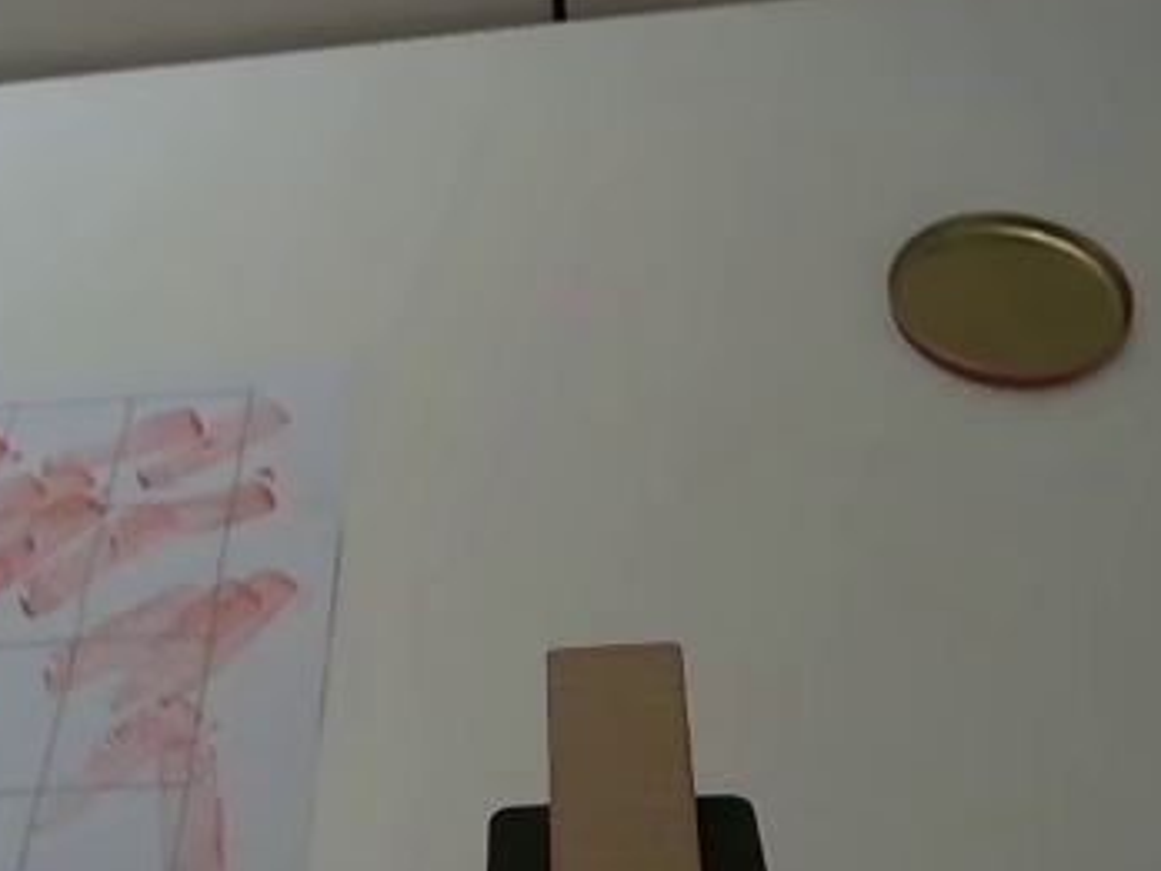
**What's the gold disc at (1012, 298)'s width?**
approx. 67 millimeters

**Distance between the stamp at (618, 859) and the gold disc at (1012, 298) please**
approx. 263 millimeters

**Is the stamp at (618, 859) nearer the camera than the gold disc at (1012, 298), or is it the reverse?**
the stamp

